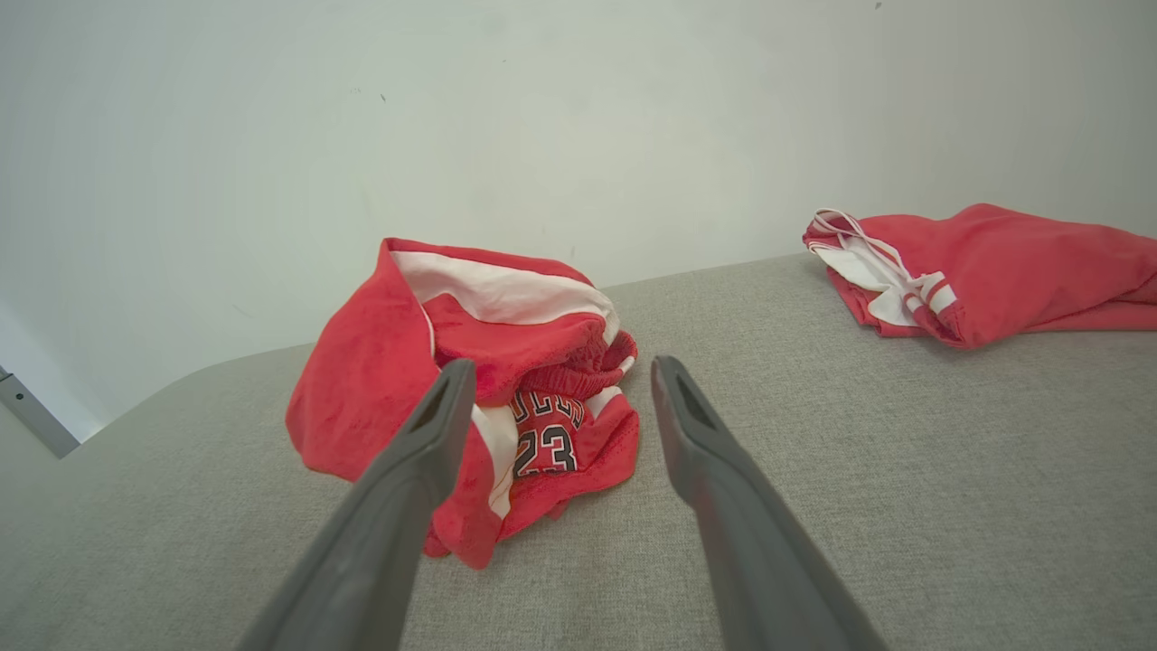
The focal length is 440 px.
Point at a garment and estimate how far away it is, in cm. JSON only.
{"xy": [495, 308], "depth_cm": 22.7}
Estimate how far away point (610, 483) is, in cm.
21.7
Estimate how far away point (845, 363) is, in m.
0.26
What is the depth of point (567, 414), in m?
0.23
